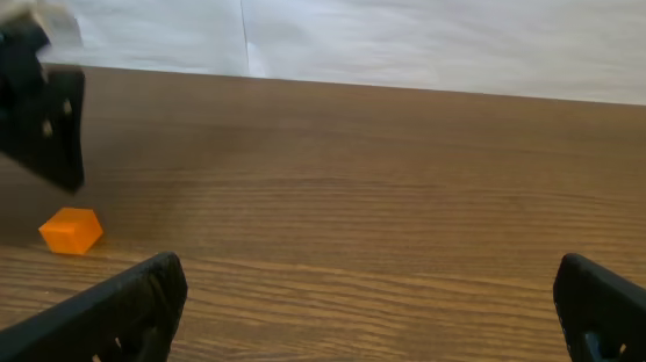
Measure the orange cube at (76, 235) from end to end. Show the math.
True size ≈ 3.7 cm
Opposite edges: (57, 213), (88, 248)
Apparent size = √((88 - 57)² + (248 - 213)²) = 47 px
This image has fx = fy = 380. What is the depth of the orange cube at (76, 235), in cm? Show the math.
Depth = focal length × true size / apparent size = 380 × 3.7 / 47 = 29.9 cm
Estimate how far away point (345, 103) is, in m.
0.576
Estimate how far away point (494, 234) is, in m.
0.360
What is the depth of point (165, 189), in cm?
38.7
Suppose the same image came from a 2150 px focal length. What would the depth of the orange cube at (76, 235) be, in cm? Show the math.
Depth = focal length × true size / apparent size = 2150 × 3.7 / 47 = 169.3 cm
